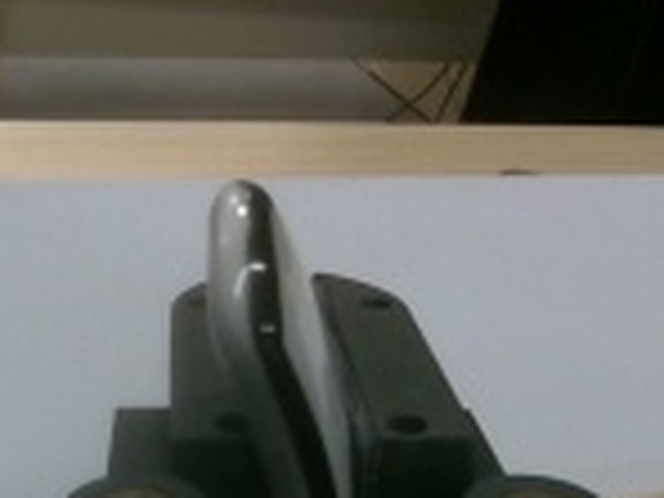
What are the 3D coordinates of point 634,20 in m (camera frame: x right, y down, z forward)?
(0.416, -0.319, 1.458)

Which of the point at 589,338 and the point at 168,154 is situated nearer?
the point at 589,338

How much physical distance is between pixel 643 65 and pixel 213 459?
1507 millimetres

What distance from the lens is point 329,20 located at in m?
1.787

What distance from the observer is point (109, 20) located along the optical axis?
157.2 centimetres

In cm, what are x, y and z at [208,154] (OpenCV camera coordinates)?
(-7.0, -5.2, 53.9)

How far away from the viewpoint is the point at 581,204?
56.6 centimetres

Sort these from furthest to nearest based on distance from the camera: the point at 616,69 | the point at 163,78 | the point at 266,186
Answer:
the point at 163,78 → the point at 616,69 → the point at 266,186

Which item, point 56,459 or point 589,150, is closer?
point 56,459

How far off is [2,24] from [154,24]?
0.260 metres

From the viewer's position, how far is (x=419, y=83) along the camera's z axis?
2004 mm

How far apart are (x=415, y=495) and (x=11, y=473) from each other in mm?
237

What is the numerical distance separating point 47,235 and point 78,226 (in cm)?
1.7

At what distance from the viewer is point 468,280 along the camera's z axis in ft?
1.509

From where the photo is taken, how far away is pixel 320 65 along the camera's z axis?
1.839m

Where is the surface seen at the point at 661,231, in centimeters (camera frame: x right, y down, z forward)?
(17.6, -0.9, 56.3)

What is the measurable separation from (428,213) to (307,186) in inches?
2.48

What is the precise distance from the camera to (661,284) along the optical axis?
509 mm

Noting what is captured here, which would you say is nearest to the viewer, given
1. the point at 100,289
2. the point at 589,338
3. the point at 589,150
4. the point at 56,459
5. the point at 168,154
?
the point at 56,459

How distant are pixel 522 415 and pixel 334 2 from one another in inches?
58.01

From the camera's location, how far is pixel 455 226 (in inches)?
19.75

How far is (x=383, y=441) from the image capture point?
80mm

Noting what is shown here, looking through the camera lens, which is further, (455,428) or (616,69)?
(616,69)
